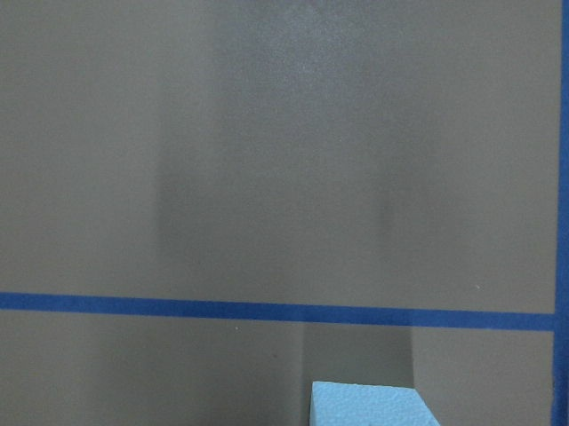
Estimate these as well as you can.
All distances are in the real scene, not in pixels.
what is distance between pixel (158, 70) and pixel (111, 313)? 147 millimetres
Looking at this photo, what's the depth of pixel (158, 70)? 243 millimetres
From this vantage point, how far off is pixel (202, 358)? 241 millimetres
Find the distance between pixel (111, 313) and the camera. 243 millimetres
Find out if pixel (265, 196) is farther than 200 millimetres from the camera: Yes
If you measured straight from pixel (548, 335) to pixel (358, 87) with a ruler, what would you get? 183 millimetres
